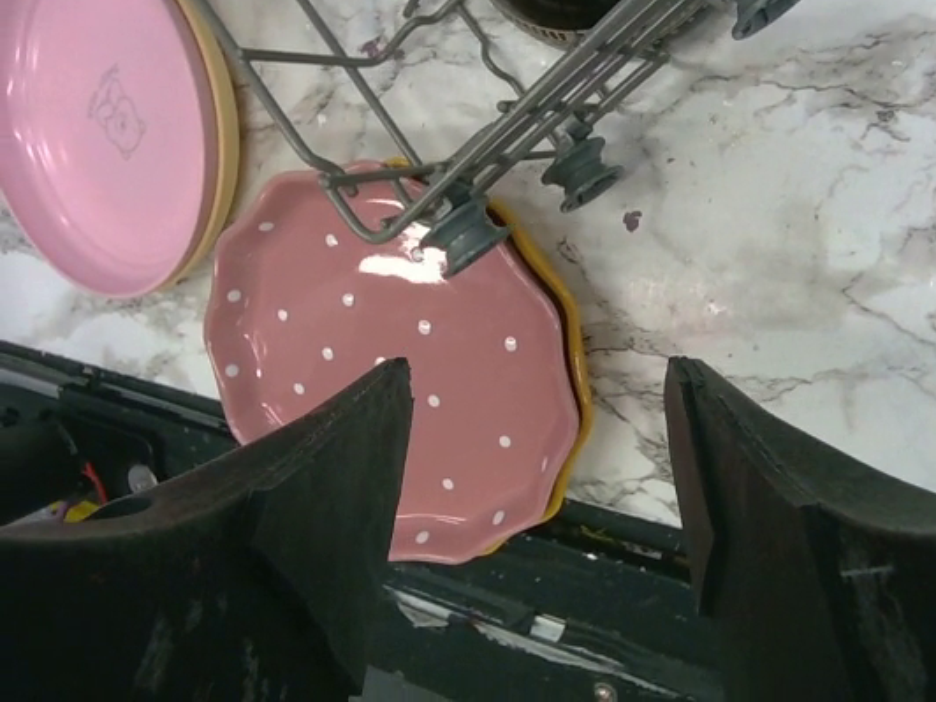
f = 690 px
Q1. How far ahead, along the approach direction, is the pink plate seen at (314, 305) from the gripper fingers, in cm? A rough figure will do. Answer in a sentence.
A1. The approach depth from the fingertips to the pink plate seen at (314, 305) is about 13 centimeters.

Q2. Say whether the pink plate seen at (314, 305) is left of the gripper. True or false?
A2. true

